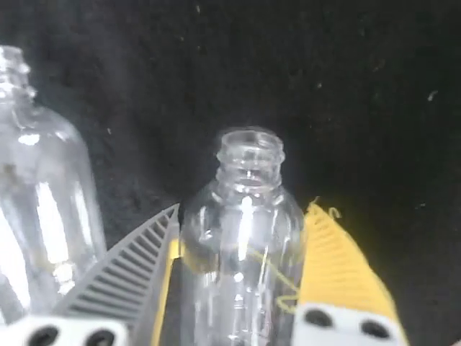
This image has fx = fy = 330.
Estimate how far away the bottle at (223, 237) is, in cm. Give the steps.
True span ≈ 5.2 cm
Edge pixels: (180, 237), (305, 237)
Apparent span = 305 - 180 = 125 px
Depth = focal length · true span / apparent span = 330 · 5.2 / 125 = 13.7 cm
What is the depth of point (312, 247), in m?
0.126
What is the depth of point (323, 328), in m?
0.089
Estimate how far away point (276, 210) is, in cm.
13.4
